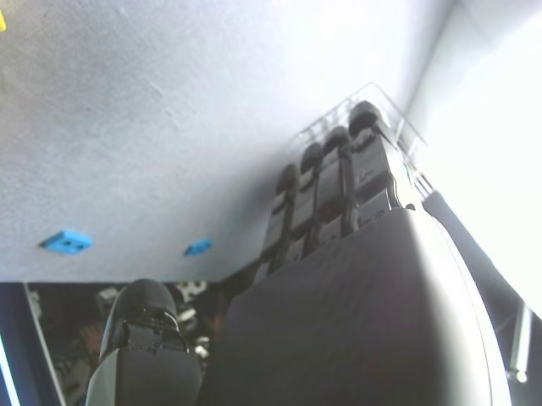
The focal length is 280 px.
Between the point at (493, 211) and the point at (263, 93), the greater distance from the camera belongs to the point at (493, 211).
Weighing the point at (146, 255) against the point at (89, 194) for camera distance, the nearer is the point at (89, 194).
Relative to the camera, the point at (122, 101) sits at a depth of 201 millimeters.
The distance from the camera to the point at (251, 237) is 666 millimeters.
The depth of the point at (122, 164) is 254 millimeters.
